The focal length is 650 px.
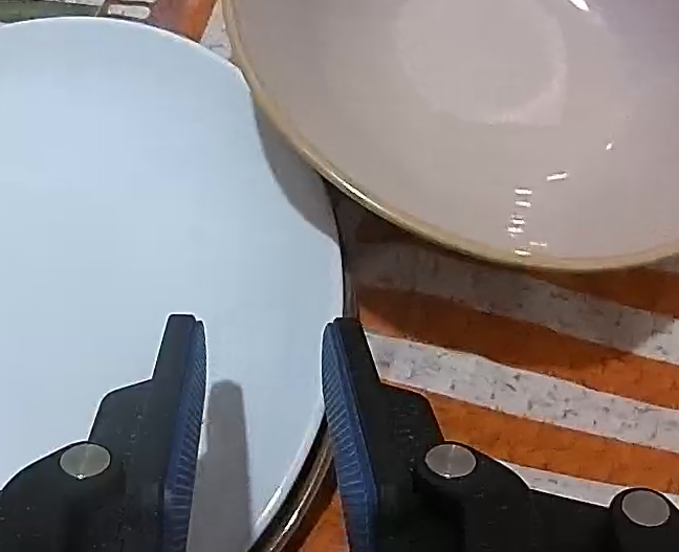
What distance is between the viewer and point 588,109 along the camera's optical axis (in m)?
0.182

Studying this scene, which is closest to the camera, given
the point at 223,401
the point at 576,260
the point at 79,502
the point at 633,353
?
the point at 79,502

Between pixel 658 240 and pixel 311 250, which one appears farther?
pixel 311 250

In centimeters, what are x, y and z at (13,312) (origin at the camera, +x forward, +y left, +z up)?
(16.0, 8.8, -1.2)

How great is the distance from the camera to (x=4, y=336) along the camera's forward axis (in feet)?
0.517

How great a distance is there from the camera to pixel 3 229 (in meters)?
0.168

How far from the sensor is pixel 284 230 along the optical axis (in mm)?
157

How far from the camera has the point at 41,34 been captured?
0.176 meters

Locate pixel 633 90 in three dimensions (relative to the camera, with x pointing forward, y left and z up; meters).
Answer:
(0.177, -0.091, 0.053)

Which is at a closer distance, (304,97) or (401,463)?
(401,463)

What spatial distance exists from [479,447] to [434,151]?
0.081 metres

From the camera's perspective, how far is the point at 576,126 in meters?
0.180

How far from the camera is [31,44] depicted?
0.579 ft

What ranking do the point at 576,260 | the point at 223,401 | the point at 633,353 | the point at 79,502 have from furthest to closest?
the point at 633,353 > the point at 223,401 > the point at 576,260 > the point at 79,502

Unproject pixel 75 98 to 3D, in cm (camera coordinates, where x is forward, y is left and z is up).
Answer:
(17.5, 7.8, 5.2)

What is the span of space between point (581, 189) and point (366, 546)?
12.5 centimetres

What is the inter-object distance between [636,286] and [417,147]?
0.073 m

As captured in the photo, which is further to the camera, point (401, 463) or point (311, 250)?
point (311, 250)

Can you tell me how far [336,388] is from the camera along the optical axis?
0.346 ft

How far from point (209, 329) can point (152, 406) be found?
6.1cm

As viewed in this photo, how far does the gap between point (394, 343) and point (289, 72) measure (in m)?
0.072

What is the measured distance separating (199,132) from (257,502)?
9.8 cm

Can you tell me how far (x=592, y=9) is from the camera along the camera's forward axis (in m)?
0.188
